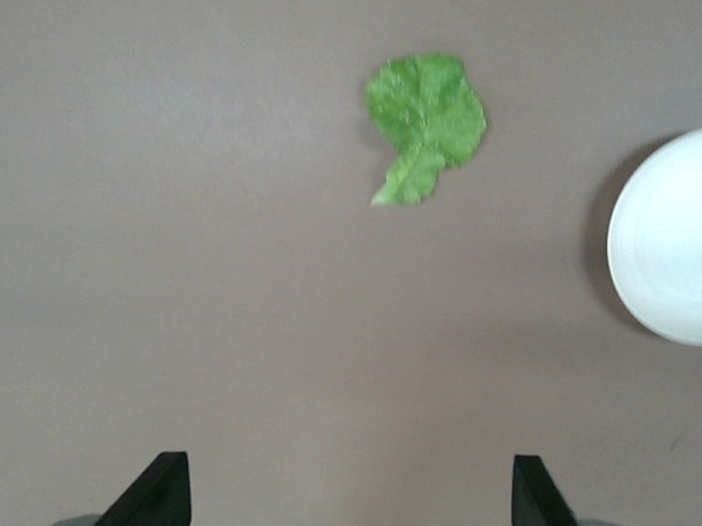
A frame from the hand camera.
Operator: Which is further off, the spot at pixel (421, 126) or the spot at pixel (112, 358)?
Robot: spot at pixel (112, 358)
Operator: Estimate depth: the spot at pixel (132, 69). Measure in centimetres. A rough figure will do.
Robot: 61
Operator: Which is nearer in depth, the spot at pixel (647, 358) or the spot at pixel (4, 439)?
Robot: spot at pixel (647, 358)
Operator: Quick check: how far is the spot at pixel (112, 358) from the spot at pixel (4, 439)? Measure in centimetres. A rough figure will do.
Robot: 18
